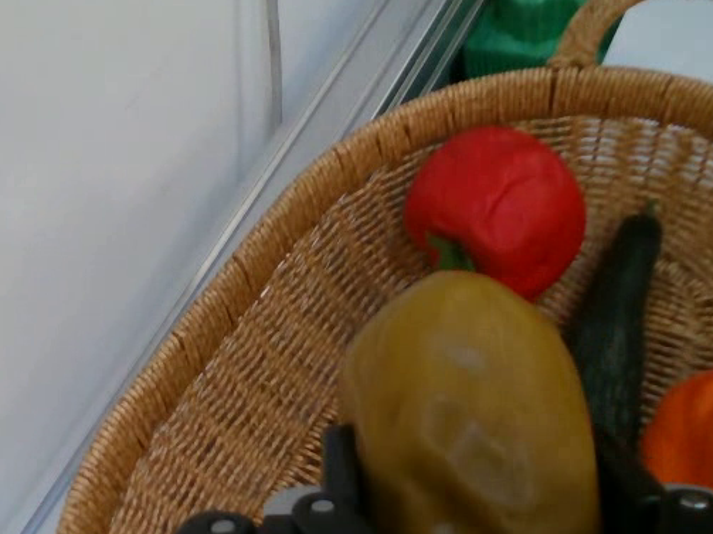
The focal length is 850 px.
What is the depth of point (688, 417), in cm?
29.1
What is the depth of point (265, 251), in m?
0.384
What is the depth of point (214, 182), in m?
0.558
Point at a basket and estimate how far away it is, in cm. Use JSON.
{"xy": [219, 422], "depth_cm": 37.5}
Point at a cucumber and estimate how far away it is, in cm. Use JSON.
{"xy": [603, 336], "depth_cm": 35.1}
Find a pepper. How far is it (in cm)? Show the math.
Pixel: (496, 208)
Endpoints: (415, 177), (582, 235)
Apparent size = √((582 − 415)² + (235 − 177)²) = 177 px
Real size ≈ 7.8 cm
Distance from the camera = focal length × real size / apparent size = 850 × 7.8 / 177 = 37.5 cm
